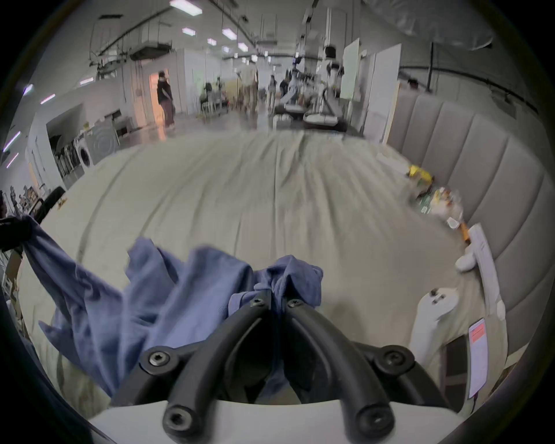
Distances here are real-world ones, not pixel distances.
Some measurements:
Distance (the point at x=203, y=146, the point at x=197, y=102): 6384 mm
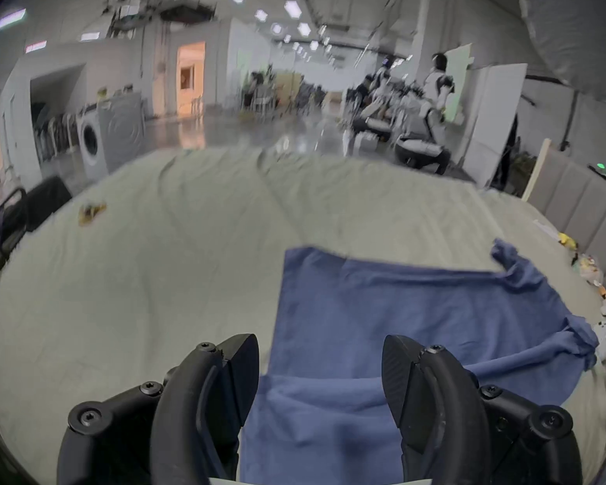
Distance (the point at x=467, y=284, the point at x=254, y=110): 5450 mm
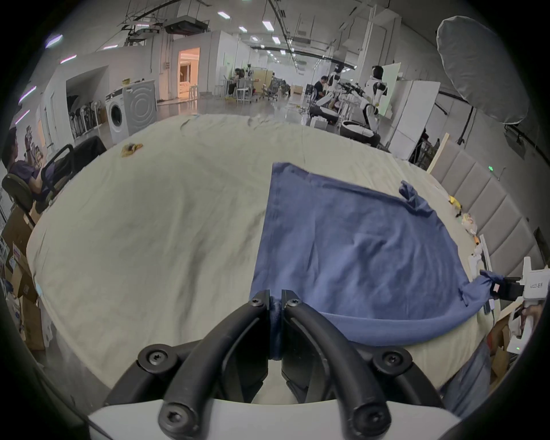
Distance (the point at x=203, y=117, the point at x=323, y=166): 738 mm
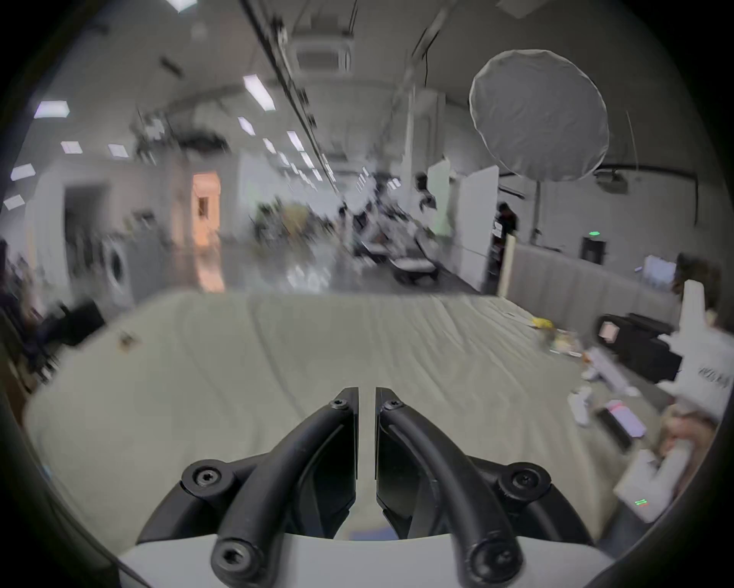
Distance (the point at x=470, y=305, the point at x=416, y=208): 2123 mm
